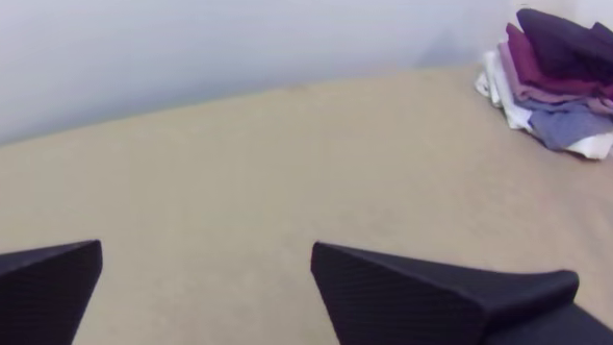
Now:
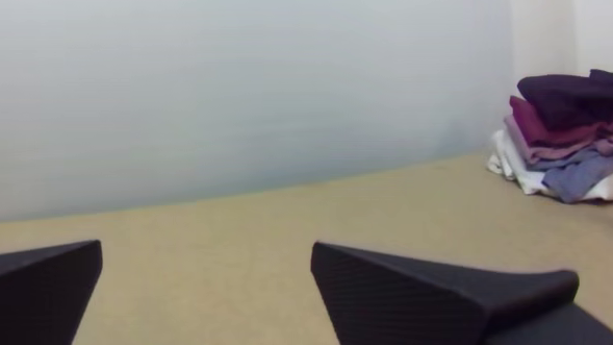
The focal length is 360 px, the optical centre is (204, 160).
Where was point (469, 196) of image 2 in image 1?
[453, 122]
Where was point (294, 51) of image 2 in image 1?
out of view
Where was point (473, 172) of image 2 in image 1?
[459, 91]
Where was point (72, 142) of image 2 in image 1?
[46, 59]
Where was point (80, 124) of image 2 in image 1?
[53, 40]
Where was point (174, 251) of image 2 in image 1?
[156, 177]
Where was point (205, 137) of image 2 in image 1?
[184, 41]
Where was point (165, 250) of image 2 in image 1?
[148, 176]
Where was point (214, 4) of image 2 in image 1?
out of view
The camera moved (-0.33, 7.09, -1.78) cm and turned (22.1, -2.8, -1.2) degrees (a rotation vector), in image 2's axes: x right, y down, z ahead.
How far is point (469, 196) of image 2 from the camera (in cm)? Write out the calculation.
Same point in image 1: (453, 122)
Lens distortion: too large to triangulate
Depth by eye ≈ 47.0 cm
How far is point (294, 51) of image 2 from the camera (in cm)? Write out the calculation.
Same point in image 1: out of view, so can't triangulate
Depth by eye ≈ 60.4 cm
